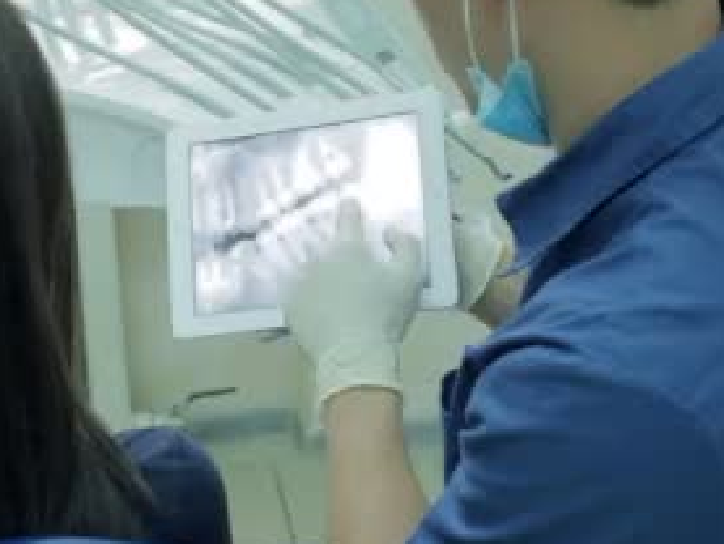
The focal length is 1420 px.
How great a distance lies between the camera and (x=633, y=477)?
2.53 ft

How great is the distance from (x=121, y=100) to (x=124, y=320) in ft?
4.28

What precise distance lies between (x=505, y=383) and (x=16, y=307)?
0.99ft

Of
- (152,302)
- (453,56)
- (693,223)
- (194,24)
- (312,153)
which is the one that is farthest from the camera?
(152,302)

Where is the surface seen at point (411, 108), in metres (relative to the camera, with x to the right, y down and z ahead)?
(0.04, -0.13, 1.17)

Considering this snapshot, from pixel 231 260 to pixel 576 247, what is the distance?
33 centimetres

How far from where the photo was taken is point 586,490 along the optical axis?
78 centimetres

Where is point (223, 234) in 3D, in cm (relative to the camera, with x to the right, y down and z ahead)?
(-11, -3, 117)

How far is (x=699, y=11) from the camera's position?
940 millimetres

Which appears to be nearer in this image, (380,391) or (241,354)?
(380,391)

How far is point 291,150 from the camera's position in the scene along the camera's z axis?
3.89 feet

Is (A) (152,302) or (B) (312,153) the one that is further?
(A) (152,302)

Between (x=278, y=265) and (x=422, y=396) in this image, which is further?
(x=422, y=396)

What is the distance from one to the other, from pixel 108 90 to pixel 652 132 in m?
0.59

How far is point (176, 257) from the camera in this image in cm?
116

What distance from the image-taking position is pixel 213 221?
1.17 metres

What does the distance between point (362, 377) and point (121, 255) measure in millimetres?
1450

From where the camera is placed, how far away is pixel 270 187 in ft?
3.91

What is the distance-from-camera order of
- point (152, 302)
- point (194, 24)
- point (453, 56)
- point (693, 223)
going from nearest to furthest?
point (693, 223)
point (453, 56)
point (194, 24)
point (152, 302)

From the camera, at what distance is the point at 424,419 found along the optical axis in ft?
8.62

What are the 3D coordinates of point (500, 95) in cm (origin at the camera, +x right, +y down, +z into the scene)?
(10, -12, 100)

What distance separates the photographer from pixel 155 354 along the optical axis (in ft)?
8.47

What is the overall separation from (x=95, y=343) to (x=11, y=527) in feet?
4.89
